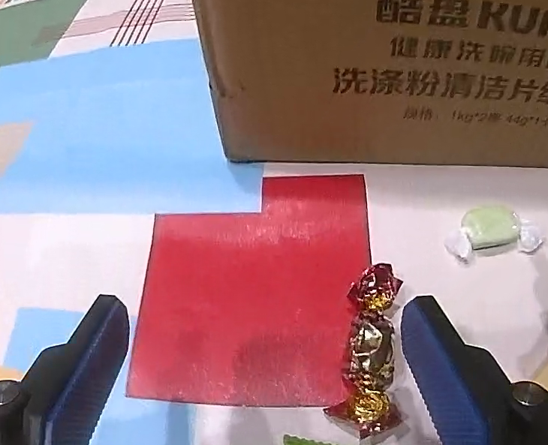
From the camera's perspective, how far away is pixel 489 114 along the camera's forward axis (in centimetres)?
18.3

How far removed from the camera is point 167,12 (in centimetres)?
33.3

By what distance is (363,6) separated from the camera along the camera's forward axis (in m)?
0.147

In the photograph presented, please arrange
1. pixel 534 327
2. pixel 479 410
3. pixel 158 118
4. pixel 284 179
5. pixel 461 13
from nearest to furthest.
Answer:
pixel 479 410, pixel 461 13, pixel 534 327, pixel 284 179, pixel 158 118

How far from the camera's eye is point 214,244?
0.664 ft

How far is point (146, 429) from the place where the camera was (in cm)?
15.8

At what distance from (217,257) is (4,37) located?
32.6 cm

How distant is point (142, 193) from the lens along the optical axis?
223 mm

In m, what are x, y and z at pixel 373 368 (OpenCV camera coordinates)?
(0.034, 0.050, 0.150)

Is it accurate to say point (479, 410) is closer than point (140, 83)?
Yes

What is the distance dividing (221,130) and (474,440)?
17.3 cm

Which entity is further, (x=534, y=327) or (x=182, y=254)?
(x=182, y=254)

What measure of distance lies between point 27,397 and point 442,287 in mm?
159

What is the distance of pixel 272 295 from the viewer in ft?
0.615

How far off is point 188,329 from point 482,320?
11.9cm

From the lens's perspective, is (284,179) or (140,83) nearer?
(284,179)

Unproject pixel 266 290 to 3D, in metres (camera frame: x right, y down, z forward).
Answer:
(-0.003, 0.028, 0.188)

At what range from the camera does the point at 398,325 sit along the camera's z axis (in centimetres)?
17.7

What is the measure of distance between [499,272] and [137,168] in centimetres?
18.3

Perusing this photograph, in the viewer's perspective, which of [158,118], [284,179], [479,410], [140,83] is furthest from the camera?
[140,83]

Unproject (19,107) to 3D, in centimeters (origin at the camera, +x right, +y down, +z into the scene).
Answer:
(-17.7, -7.7, 27.9)

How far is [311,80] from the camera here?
178 millimetres

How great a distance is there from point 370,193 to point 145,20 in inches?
9.33
